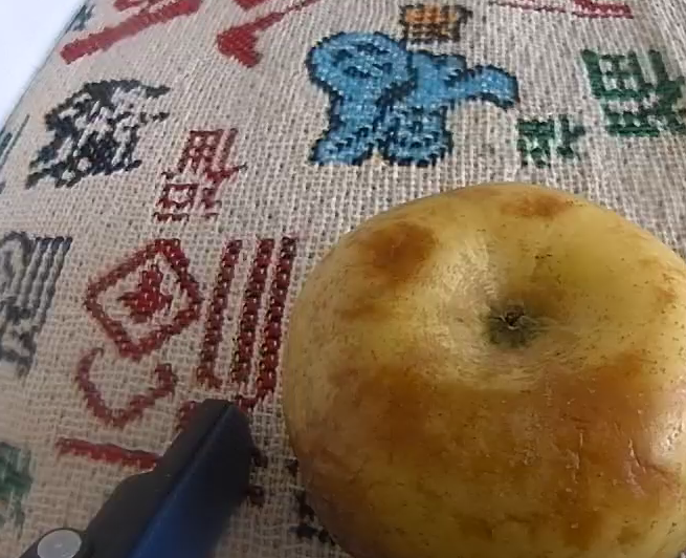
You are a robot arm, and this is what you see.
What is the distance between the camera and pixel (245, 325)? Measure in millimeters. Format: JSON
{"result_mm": 138}
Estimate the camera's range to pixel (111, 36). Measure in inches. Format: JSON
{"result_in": 8.4}
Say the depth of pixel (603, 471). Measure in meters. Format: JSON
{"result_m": 0.061}
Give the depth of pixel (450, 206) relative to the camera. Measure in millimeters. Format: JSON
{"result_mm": 85}
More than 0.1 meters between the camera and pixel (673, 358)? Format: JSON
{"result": false}
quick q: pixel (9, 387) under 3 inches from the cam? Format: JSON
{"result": false}
